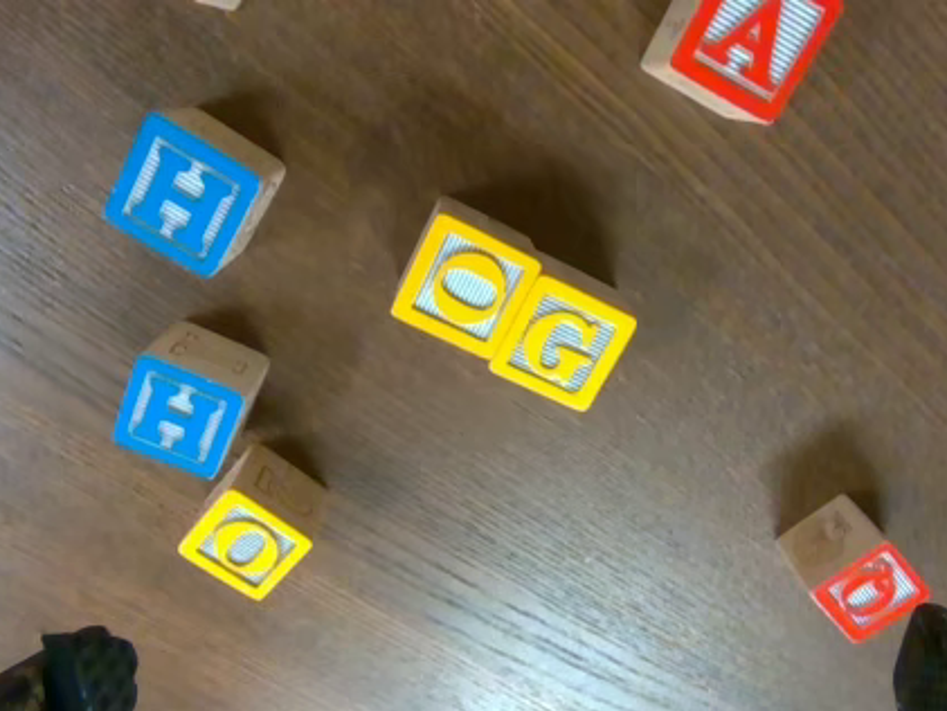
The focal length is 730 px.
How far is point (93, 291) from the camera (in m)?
0.219
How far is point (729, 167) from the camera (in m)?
0.211
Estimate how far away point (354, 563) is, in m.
0.262
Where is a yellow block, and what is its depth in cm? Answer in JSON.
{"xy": [570, 334], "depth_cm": 19.8}
